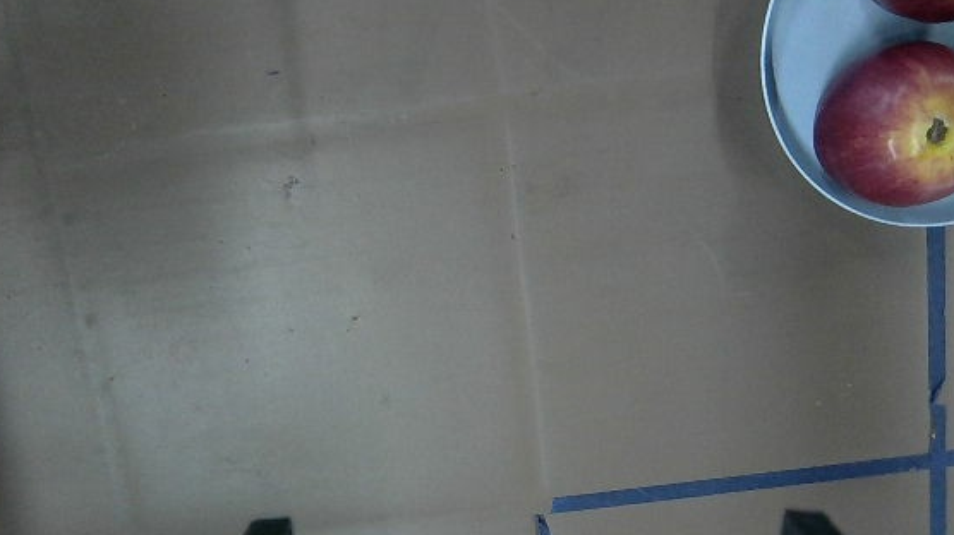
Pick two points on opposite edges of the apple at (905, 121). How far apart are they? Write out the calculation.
Physical span ≈ 7.5 cm
Opposite edges: (874, 53), (940, 198)
Span in the image = √((940 − 874)² + (198 − 53)²) = 159 px
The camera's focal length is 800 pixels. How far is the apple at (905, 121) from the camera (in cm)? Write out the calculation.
Distance = focal length × physical span / span in the image = 800 × 7.5 / 159 = 37.7 cm
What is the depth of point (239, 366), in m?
0.456
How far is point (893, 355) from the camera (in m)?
0.458
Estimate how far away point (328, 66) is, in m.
0.426
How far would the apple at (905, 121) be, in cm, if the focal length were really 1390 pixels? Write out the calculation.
Distance = focal length × physical span / span in the image = 1390 × 7.5 / 159 = 65.6 cm
